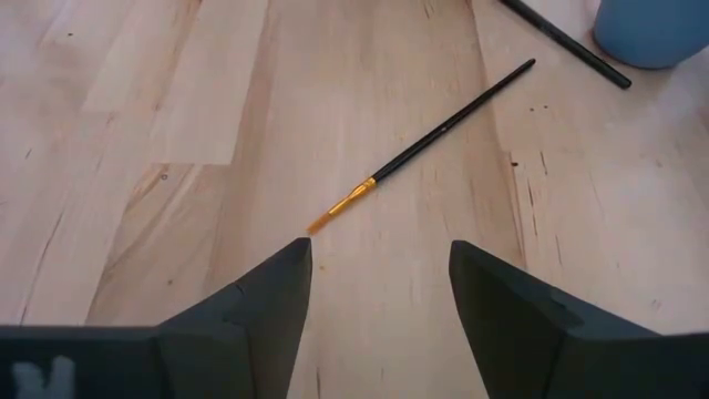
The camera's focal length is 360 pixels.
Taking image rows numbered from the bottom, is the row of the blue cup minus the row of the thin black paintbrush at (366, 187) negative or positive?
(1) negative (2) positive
2
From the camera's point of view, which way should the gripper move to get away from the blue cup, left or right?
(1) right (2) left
2
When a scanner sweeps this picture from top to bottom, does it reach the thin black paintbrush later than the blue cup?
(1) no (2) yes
2
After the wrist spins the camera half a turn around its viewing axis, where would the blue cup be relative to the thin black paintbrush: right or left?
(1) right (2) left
2
